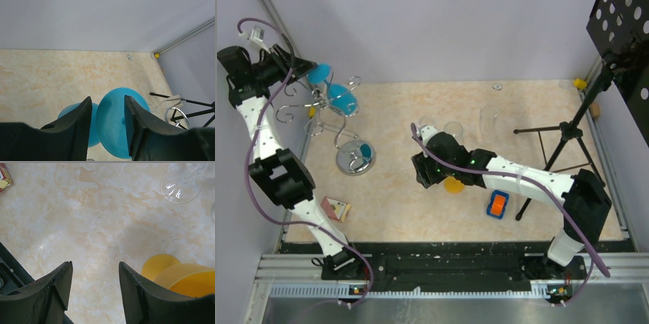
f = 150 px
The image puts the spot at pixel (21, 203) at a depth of 12 inches.
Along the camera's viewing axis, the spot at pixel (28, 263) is 12 inches out.
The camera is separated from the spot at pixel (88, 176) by 11 inches.
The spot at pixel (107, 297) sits 11 inches from the camera.
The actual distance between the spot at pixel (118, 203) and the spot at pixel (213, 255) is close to 8 inches.
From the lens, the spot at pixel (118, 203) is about 11 inches away.
